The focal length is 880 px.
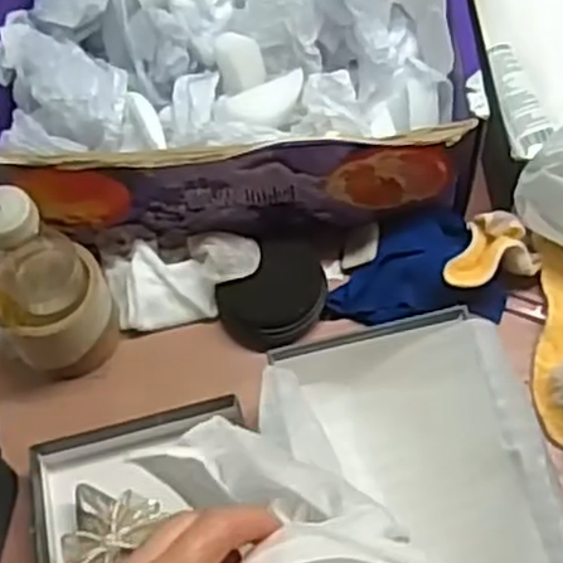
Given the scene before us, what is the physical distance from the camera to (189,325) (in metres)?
0.767

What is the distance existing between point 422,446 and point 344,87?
0.302 m

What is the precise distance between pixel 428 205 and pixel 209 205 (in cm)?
19.0

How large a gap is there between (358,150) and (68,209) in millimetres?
255

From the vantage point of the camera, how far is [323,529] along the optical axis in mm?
395

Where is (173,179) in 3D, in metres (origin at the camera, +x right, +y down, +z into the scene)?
(-0.086, -0.082, 0.716)

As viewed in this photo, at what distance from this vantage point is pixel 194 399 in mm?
708

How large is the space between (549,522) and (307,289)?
0.913 ft

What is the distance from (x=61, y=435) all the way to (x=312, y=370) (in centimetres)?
20.2

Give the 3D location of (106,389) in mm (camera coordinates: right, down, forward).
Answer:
(-142, 88, 734)

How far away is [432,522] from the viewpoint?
618 mm

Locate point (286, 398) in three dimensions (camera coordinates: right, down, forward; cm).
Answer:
(0.4, 8.5, 64.0)

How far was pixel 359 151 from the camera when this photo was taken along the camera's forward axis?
0.692m

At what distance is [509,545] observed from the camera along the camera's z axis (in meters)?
0.591

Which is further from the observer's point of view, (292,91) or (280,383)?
(292,91)

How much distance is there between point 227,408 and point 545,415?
10.01 inches

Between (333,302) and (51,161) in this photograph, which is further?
(333,302)

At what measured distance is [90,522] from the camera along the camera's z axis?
65.7 cm

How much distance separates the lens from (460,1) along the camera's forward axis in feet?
2.404

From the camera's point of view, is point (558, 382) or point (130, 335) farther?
point (130, 335)

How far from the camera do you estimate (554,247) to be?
746mm
